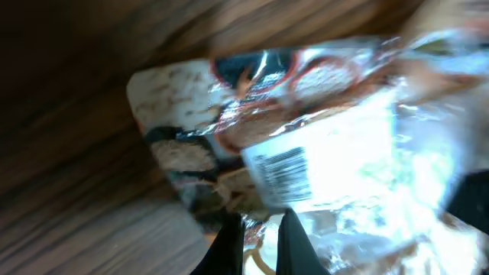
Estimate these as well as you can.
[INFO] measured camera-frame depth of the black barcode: 3.2 inches.
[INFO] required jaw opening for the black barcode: 0.6 inches.
